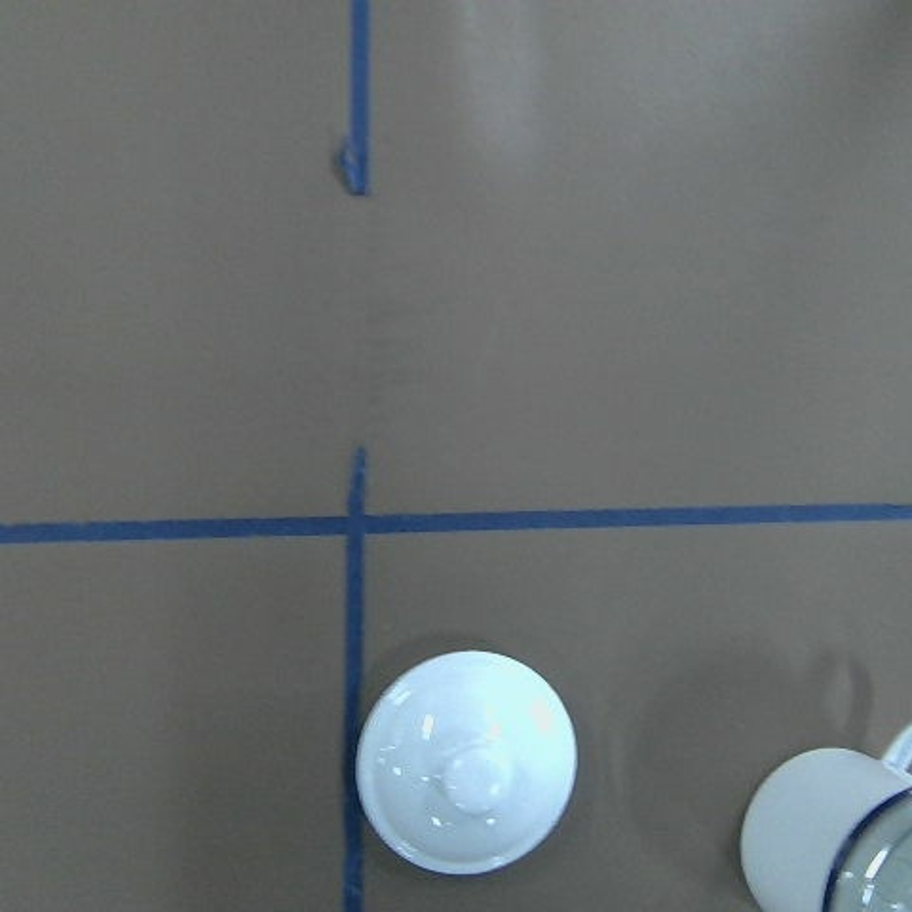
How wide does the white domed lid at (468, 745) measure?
around 10.6 centimeters
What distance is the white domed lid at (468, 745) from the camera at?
around 40.7 centimeters
